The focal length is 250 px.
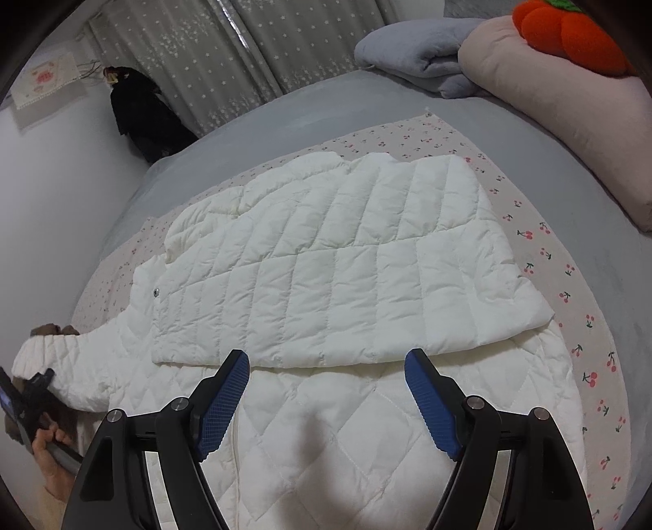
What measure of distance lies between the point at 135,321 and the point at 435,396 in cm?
35.9

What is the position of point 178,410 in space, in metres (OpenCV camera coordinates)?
(-0.050, 0.042, 0.066)

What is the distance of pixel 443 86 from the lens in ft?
1.385

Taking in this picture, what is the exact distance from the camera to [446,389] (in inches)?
3.08

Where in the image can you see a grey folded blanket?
(412, 48)

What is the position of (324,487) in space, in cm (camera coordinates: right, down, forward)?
(-0.2, 12.7, 11.9)

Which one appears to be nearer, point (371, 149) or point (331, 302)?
point (331, 302)

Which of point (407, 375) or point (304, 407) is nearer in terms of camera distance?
point (407, 375)

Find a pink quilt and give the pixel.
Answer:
(570,123)

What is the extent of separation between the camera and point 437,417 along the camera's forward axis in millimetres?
74

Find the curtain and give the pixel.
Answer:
(243, 52)

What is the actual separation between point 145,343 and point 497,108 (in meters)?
0.748

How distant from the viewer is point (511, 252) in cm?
15.7

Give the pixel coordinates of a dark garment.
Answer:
[138, 109]

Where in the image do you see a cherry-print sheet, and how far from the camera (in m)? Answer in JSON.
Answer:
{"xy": [534, 244], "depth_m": 0.179}

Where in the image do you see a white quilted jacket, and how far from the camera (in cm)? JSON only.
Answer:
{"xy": [326, 265], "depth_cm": 19.9}

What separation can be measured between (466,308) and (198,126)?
2.298 meters

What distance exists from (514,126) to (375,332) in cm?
46.5

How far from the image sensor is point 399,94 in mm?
519

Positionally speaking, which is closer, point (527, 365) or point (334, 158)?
point (527, 365)

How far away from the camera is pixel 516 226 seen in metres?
0.199

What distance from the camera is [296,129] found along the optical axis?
566 mm

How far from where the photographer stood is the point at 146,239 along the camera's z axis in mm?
511
